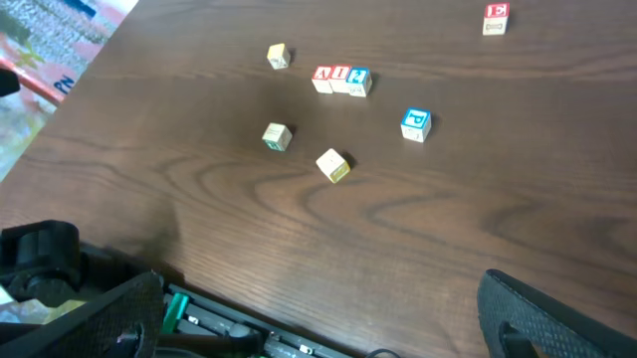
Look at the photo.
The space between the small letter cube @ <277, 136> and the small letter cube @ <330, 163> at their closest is 8 cm.
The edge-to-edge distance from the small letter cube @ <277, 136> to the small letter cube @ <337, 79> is 10 cm.
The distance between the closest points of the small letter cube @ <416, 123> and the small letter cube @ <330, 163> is 8 cm.
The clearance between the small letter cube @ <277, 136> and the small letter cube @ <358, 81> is 11 cm.
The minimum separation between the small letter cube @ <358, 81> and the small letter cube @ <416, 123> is 9 cm.
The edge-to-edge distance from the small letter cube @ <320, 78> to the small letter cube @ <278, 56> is 9 cm.
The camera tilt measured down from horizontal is 56°.
